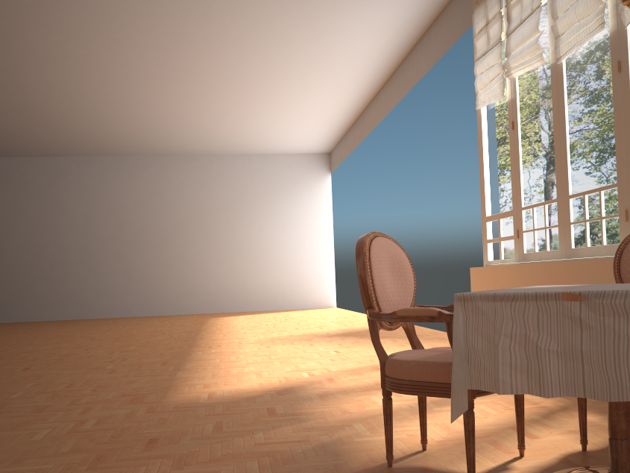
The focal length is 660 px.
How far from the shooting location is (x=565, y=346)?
74.4 inches

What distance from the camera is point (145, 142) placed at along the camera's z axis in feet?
49.5

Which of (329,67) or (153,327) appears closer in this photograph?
(329,67)

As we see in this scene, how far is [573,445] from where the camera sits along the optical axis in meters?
2.75

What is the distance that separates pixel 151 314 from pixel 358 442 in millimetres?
14106

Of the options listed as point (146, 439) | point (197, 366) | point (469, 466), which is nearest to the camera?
point (469, 466)

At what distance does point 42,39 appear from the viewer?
28.6 feet

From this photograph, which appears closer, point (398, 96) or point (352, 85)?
point (398, 96)

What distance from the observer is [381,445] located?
2865mm

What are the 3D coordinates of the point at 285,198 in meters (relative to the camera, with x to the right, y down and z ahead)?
(-0.76, -0.96, 16.99)

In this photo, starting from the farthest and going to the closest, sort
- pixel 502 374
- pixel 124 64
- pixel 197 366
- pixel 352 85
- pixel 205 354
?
1. pixel 352 85
2. pixel 124 64
3. pixel 205 354
4. pixel 197 366
5. pixel 502 374

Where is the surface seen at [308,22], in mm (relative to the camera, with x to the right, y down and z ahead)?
(-85, -2708, 8517)

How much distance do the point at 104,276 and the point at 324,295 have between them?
5504mm

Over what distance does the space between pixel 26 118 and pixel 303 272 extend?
24.3ft

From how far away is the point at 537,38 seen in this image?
214 inches

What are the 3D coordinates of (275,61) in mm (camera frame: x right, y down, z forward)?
(-587, -2594, 9948)

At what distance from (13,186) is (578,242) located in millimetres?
14567

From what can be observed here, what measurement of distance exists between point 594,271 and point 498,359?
9.45ft

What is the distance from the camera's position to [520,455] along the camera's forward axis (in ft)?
8.54

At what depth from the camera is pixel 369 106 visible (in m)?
12.5

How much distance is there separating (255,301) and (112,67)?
8084mm

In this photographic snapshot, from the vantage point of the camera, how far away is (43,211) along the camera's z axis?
1619cm

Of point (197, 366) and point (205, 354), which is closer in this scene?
point (197, 366)
